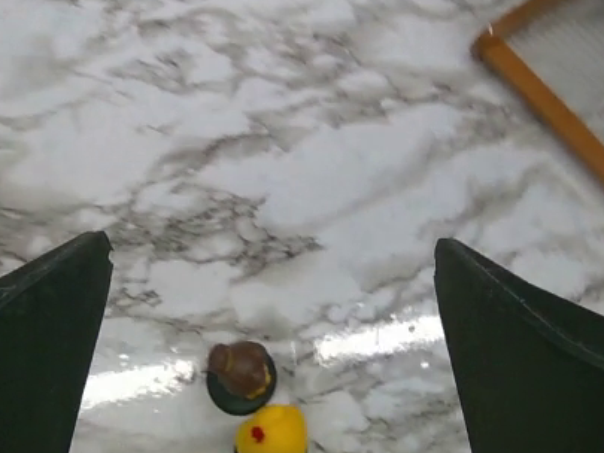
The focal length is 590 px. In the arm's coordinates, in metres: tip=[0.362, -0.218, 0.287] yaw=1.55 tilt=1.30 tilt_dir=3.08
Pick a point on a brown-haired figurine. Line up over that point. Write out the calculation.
Brown-haired figurine: at (240, 368)
Going straight down, the gripper lands at: (236, 362)
Error right in the picture ≈ 0.003 m
Error up in the picture ≈ -0.004 m
Picture right, in the arm's axes = (cos(yaw), sin(yaw)) = (cos(1.55), sin(1.55)) = (0.021, 1.000)
Picture up, in the arm's axes = (-sin(yaw), cos(yaw)) = (-1.000, 0.021)
Move = error right × picture right + error up × picture up = 0.003 × (0.021, 1.000) + (-0.004) × (-1.000, 0.021) = (0.004, 0.003) m
Target = tip + move = (0.362, -0.218) + (0.004, 0.003) = (0.366, -0.215) m
Distance to move = √(0.004² + 0.003²) = 0.005 m
Lined up before moving (within 0.02 m)? 0.005 < 0.02, so yes
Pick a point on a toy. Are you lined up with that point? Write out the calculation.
Toy: at (270, 438)
Going straight down, the gripper lands at: (236, 362)
Error right in the picture ≈ 0.021 m
Error up in the picture ≈ -0.042 m
Picture right, in the arm's axes = (cos(yaw), sin(yaw)) = (cos(1.55), sin(1.55)) = (0.021, 1.000)
Picture up, in the arm's axes = (-sin(yaw), cos(yaw)) = (-1.000, 0.021)
Move = error right × picture right + error up × picture up = 0.021 × (0.021, 1.000) + (-0.042) × (-1.000, 0.021) = (0.042, 0.020) m
Target = tip + move = (0.362, -0.218) + (0.042, 0.020) = (0.404, -0.198) m
Distance to move = √(0.042² + 0.020²) = 0.047 m
Lined up (within 0.02 m)? 0.047 ≥ 0.02, so no
